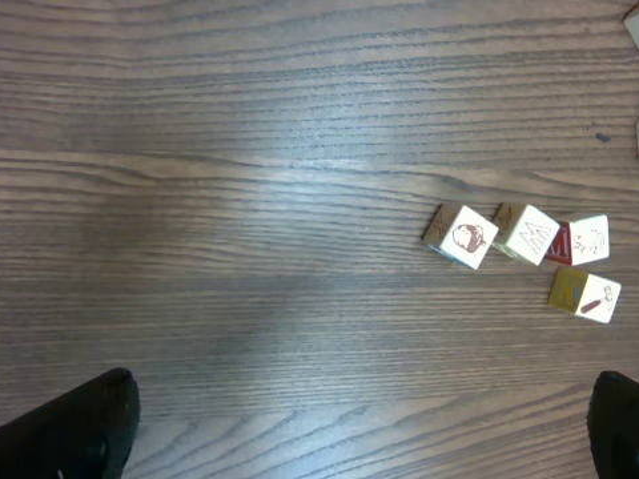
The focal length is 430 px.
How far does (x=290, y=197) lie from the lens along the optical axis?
0.270m

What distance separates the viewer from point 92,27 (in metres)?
0.242

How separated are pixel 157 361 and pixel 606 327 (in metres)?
0.328

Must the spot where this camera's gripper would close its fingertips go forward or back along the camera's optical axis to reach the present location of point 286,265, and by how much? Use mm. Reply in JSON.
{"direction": "forward", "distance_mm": 180}

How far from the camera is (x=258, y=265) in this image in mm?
272

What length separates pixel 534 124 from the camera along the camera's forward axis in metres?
0.291

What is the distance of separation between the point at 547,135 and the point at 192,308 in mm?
266

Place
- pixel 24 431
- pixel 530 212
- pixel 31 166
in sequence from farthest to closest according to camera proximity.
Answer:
pixel 530 212, pixel 31 166, pixel 24 431

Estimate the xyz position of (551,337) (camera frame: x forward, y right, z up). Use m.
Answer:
(0.314, 0.177, -0.075)

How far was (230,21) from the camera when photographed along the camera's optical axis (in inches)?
9.94

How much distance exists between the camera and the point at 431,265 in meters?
0.291

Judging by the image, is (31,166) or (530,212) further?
(530,212)

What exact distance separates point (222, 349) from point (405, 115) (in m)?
0.188

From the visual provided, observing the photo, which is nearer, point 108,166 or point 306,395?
point 108,166

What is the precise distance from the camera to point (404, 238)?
28.5 centimetres

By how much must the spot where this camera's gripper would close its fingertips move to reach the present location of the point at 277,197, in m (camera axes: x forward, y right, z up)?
(0.174, -0.033, 0.060)

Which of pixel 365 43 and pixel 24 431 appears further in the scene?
pixel 365 43

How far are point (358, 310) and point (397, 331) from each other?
32mm

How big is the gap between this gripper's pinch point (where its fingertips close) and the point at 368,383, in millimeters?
210

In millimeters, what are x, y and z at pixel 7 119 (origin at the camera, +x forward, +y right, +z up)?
(241, -163, 63)

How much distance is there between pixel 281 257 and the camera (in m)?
0.273

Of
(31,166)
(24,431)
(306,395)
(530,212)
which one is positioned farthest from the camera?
(306,395)

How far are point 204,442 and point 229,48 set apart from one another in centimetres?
24.1

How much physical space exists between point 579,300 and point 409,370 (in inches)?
4.99

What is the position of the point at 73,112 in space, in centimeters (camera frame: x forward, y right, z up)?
(24.5, -13.2, 6.9)

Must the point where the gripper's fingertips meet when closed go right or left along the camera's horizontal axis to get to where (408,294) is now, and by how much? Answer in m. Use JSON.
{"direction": "right", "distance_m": 0.053}

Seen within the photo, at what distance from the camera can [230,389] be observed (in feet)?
0.912
